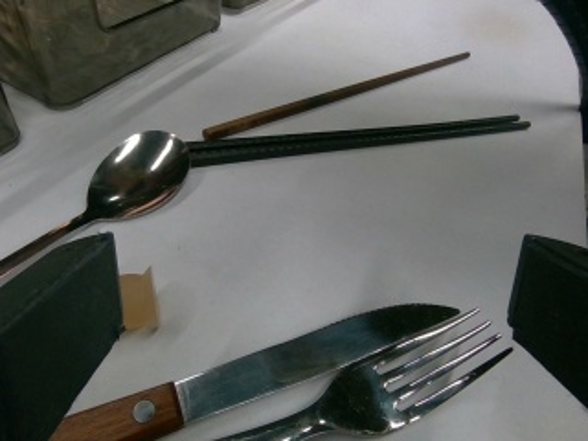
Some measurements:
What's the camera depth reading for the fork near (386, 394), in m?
It's roughly 0.130 m from the lens.
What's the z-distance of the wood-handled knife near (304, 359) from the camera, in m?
Roughly 0.133 m.
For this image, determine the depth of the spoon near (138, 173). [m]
About 0.169 m from the camera.
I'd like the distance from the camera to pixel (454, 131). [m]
Around 0.250 m.
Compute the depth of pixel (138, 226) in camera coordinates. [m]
It's roughly 0.163 m from the lens.
